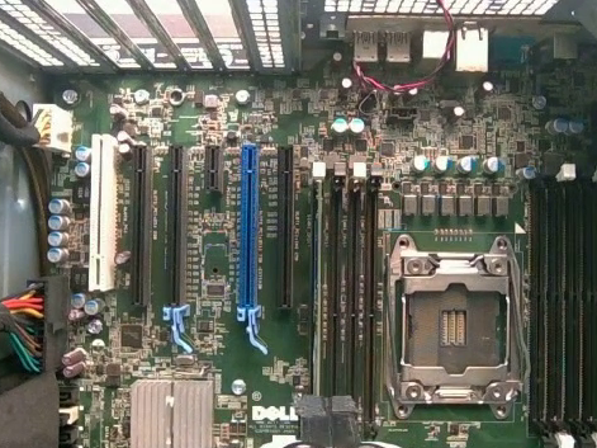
Prompt: What is the distance between the camera and the socket at (455, 328)?
Response: 28.4 cm

Prompt: depth of the spot at (549, 390)
Response: 28.0 cm

Prompt: Find out if the spot at (467, 202) is farther than 40 cm from the camera
Response: no

Prompt: What's the distance to the spot at (339, 385) from the camera position?
Response: 28.2 cm

Prompt: Along the viewing direction, how far away is the spot at (517, 220)?
Response: 28.6 cm

